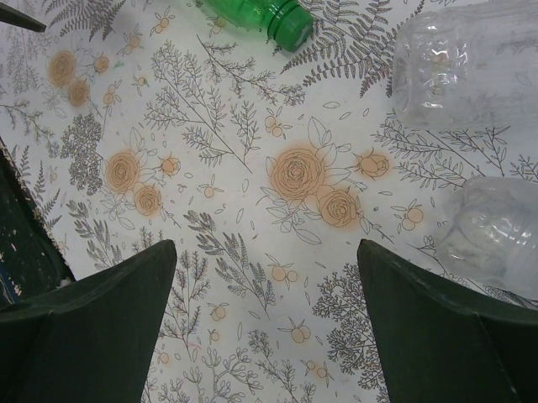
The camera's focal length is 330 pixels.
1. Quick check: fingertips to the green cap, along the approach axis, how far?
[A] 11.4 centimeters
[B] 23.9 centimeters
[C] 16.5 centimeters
C
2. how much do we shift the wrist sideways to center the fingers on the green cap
right: 1.6 centimeters
